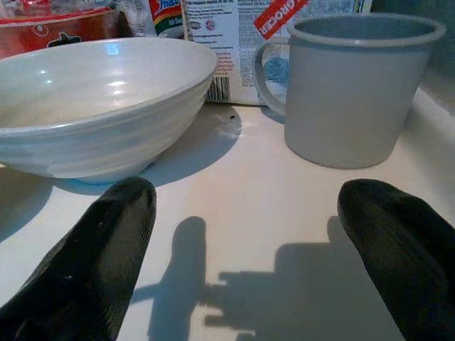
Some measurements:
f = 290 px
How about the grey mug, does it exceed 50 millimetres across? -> Yes.
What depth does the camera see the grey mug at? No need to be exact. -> 153 millimetres or so.
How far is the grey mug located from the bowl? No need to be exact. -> roughly 197 millimetres
